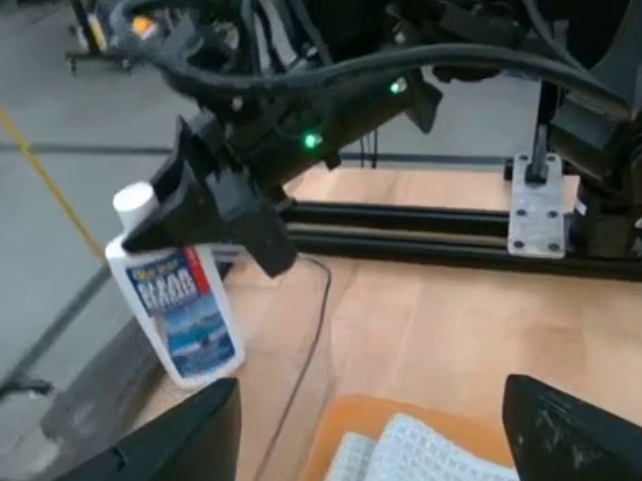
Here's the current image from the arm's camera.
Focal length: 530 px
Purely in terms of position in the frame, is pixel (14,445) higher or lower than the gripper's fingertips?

lower

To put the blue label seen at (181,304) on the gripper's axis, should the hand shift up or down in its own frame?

down

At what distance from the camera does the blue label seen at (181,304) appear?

approximately 38.6cm

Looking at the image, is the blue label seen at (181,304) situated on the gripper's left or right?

left

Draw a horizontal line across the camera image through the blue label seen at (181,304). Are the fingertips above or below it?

below

